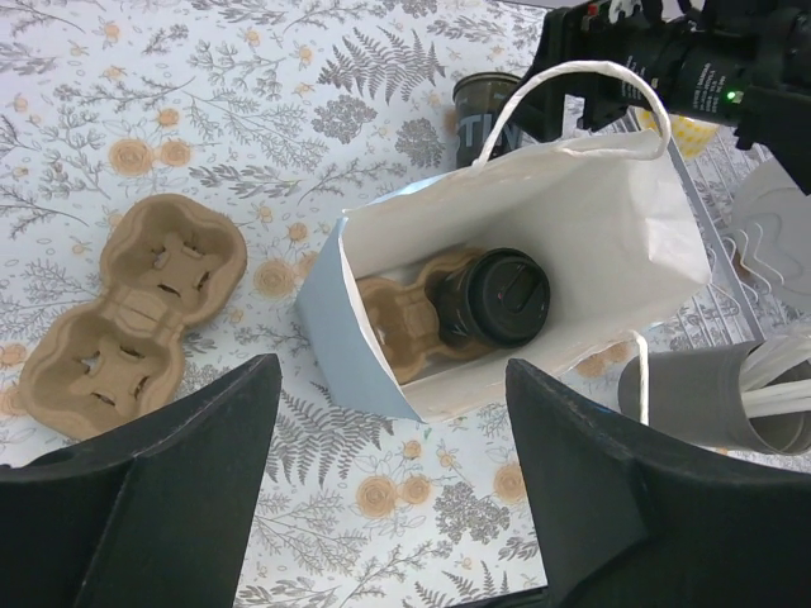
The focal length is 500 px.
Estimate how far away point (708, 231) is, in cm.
66.4
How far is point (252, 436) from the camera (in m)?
0.125
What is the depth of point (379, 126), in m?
0.561
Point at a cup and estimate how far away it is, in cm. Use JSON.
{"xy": [491, 303], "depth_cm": 41.6}
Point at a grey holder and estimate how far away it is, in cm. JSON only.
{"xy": [697, 405], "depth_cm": 48.1}
